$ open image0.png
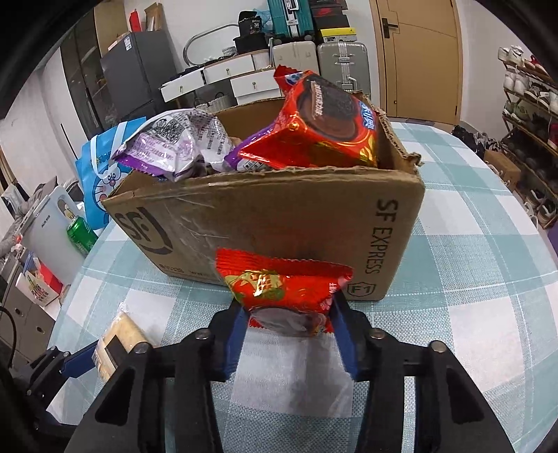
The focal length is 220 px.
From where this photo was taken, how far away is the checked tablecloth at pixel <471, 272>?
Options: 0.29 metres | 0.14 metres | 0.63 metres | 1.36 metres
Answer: 0.14 metres
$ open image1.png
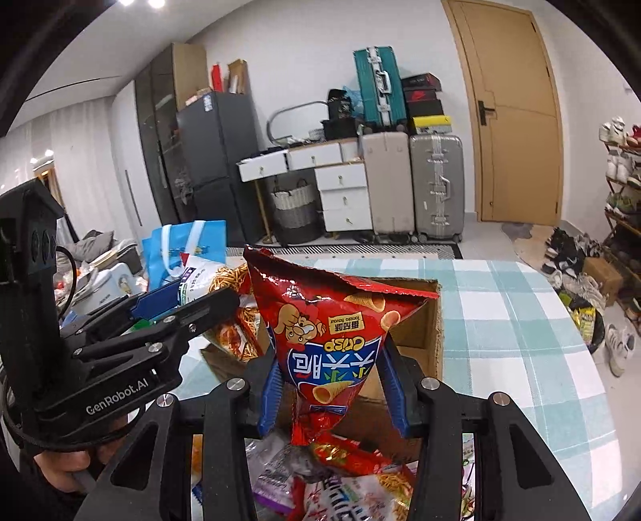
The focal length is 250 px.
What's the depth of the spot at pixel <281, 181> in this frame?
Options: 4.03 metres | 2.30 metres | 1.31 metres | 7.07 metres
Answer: 2.30 metres
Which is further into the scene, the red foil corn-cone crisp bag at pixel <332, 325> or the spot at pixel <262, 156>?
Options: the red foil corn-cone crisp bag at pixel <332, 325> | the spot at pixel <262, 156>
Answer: the spot at pixel <262, 156>
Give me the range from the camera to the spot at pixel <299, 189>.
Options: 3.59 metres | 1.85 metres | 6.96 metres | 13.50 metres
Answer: 1.85 metres
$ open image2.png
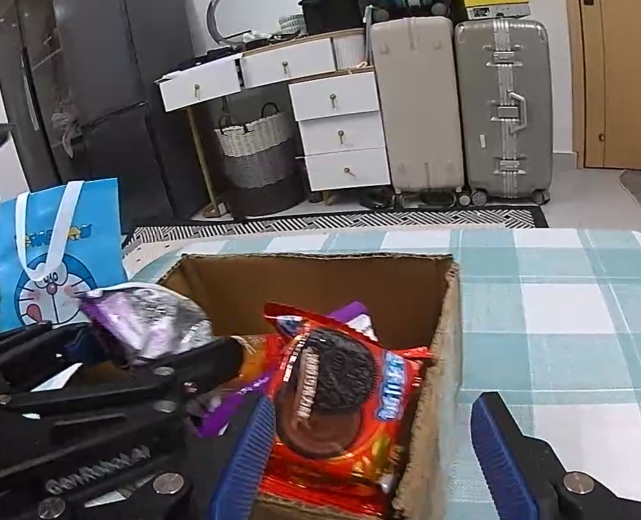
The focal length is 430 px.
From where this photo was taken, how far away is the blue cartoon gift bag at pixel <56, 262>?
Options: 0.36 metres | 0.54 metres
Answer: 0.54 metres
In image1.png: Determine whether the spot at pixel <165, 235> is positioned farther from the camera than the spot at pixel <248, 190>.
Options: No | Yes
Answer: No
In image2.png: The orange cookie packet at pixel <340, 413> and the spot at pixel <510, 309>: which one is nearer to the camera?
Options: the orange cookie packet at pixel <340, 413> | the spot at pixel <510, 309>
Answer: the orange cookie packet at pixel <340, 413>
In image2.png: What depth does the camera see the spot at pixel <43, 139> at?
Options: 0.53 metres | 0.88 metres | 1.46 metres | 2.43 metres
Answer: 2.43 metres
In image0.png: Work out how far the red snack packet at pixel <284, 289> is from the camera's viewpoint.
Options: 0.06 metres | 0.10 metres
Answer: 0.10 metres
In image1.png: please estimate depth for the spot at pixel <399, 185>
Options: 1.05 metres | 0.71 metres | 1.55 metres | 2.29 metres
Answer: 1.55 metres
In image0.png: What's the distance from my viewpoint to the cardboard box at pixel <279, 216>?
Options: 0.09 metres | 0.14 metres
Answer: 0.09 metres
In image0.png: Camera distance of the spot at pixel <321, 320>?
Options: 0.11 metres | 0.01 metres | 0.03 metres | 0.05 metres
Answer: 0.11 metres
